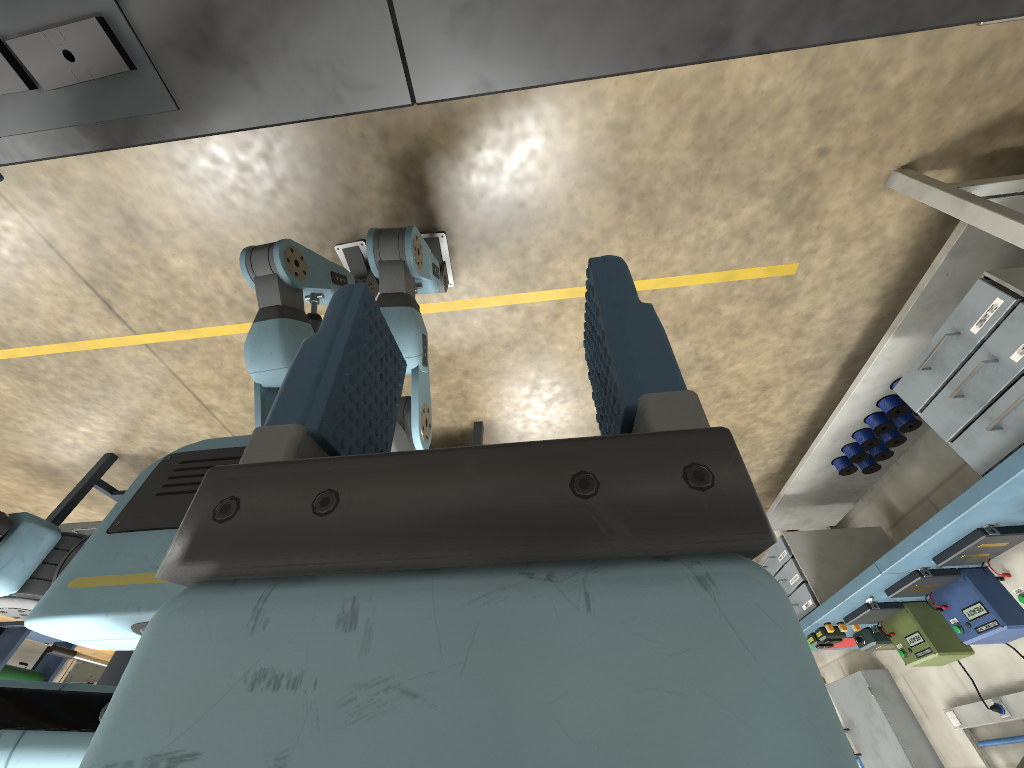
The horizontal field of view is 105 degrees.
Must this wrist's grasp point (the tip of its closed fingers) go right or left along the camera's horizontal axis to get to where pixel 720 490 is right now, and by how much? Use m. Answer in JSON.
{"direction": "right", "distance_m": 0.040}

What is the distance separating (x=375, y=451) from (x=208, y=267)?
1938mm

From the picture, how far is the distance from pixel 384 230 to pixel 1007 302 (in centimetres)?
165.5

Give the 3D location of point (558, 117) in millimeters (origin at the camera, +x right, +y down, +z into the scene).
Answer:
(147, -840, 1236)

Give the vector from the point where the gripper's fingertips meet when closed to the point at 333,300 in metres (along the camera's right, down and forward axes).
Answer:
(-0.042, -0.002, -0.017)

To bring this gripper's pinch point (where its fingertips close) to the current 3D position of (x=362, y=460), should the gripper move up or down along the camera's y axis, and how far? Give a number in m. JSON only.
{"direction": "down", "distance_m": 0.036}

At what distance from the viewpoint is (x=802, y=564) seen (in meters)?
2.072

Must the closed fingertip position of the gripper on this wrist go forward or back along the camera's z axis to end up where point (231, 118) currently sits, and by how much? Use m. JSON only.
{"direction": "forward", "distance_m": 0.349}

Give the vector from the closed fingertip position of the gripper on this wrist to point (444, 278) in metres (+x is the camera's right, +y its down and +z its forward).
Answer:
(-0.247, -0.377, 1.354)

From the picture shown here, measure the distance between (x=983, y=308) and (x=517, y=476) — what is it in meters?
1.694

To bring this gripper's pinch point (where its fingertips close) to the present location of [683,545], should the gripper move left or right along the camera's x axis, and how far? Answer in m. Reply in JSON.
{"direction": "right", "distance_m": 0.033}

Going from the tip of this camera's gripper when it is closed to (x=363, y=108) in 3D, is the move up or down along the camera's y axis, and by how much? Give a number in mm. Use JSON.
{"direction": "up", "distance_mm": 310}

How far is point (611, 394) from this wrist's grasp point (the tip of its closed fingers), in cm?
5.6

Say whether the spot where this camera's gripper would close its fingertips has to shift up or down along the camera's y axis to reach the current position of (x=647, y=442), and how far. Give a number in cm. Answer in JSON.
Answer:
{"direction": "down", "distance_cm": 3.2}

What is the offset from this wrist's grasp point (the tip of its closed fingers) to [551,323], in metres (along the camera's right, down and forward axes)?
(0.187, -0.252, 1.646)

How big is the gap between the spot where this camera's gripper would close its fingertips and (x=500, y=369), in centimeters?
183.6

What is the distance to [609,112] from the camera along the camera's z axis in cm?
122.8

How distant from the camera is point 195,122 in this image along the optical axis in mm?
481

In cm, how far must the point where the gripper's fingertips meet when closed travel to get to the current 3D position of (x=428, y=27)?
47.4

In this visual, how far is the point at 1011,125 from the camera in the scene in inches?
49.71
